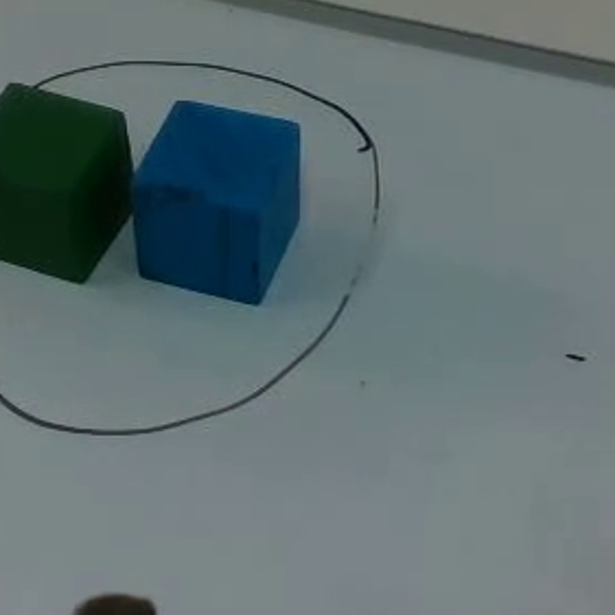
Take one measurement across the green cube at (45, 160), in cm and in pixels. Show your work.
True span: about 6.7 cm
Edges: (17, 263), (63, 96)
Apparent span = sqrt((63 - 17)^2 + (263 - 96)^2) = 173 px
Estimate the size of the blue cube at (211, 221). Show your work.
True span: about 6.8 cm
Edges: (198, 289), (234, 111)
Apparent span = sqrt((234 - 198)^2 + (289 - 111)^2) = 182 px
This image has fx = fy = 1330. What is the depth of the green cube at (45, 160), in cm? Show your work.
Distance from the camera = focal length * true span / apparent span = 1330 * 6.7 / 173 = 51.5 cm
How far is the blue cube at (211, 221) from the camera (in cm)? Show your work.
Distance from the camera = focal length * true span / apparent span = 1330 * 6.8 / 182 = 49.7 cm
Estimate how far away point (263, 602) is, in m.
0.425
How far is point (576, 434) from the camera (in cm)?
46.3
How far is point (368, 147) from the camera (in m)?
0.564
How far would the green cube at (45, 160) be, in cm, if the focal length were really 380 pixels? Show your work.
Distance from the camera = focal length * true span / apparent span = 380 * 6.7 / 173 = 14.7 cm
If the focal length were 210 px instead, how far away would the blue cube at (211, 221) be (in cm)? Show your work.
Distance from the camera = focal length * true span / apparent span = 210 * 6.8 / 182 = 7.8 cm
